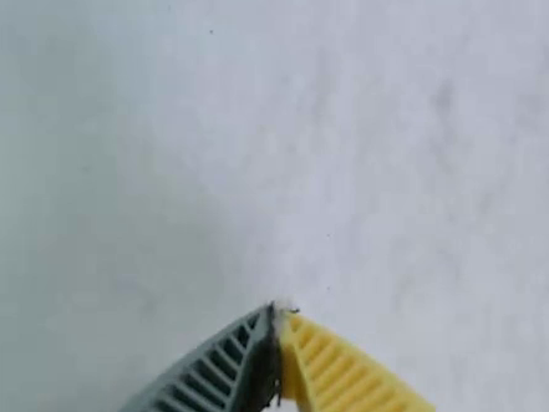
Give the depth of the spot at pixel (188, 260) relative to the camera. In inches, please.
Its depth is about 7.6 in.

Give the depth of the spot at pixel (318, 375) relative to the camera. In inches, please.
Its depth is about 4.4 in.

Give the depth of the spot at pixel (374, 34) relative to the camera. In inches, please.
Its depth is about 7.7 in.

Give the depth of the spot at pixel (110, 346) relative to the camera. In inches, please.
Its depth is about 7.5 in.

